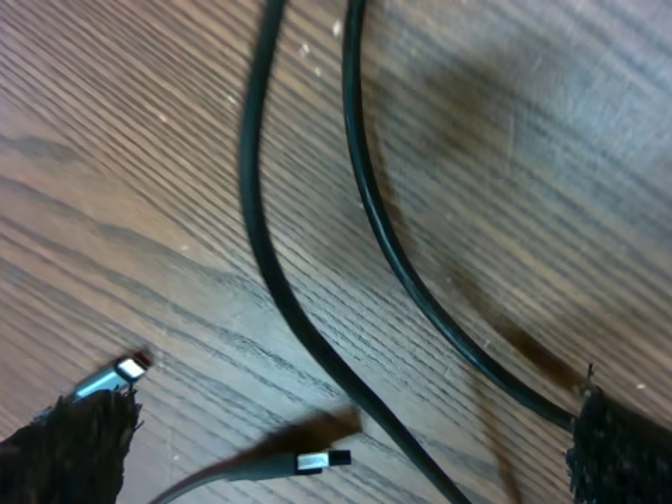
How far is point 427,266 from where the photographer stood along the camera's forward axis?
13.2 centimetres

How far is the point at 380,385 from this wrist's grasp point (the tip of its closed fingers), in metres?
0.052

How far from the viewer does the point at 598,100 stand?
0.359 feet

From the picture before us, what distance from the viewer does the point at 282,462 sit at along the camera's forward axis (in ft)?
0.508

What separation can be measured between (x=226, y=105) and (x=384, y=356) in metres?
0.091

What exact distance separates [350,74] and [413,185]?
0.114 ft

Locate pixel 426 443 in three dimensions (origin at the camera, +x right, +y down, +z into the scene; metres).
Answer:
(0.029, 0.062, 0.146)

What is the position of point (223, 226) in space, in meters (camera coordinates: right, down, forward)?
(-0.036, -0.008, 0.148)

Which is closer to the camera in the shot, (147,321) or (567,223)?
(567,223)

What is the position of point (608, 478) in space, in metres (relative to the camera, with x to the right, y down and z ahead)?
(0.052, 0.043, 0.083)

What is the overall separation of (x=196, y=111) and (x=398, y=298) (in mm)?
84

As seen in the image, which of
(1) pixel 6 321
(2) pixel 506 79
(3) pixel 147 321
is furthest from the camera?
(1) pixel 6 321

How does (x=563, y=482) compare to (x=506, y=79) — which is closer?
(x=506, y=79)

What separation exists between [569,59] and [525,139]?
21 millimetres

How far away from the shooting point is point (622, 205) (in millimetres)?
113

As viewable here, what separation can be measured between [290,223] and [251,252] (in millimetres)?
17

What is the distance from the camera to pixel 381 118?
12.6 cm

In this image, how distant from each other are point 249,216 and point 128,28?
0.224 ft

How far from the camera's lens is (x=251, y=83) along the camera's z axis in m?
0.134

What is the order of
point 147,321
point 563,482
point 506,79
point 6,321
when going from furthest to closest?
1. point 6,321
2. point 147,321
3. point 563,482
4. point 506,79

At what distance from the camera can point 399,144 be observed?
12.6cm

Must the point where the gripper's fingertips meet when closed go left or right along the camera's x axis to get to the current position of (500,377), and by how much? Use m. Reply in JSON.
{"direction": "right", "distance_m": 0.043}

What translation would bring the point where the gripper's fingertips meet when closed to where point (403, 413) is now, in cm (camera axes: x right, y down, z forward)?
(1.7, 1.8, 5.1)

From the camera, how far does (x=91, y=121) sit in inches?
6.03

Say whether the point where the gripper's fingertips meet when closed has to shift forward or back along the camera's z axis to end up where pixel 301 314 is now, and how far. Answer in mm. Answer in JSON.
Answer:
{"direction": "forward", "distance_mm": 53}

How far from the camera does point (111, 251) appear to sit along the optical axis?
0.164 metres
